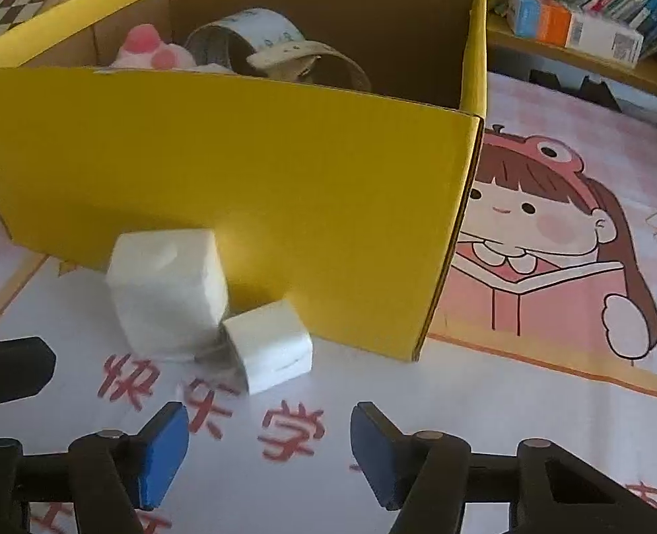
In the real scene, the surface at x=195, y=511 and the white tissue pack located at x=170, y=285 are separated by 84mm, point to point.
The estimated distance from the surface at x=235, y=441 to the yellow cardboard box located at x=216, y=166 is 104mm.
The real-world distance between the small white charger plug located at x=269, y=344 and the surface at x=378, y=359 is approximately 53mm.
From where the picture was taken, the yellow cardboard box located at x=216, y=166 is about 164mm away.
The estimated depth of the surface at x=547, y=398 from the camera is 201mm.
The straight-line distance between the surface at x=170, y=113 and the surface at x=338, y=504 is 150mm.
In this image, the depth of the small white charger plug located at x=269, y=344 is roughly 184mm.
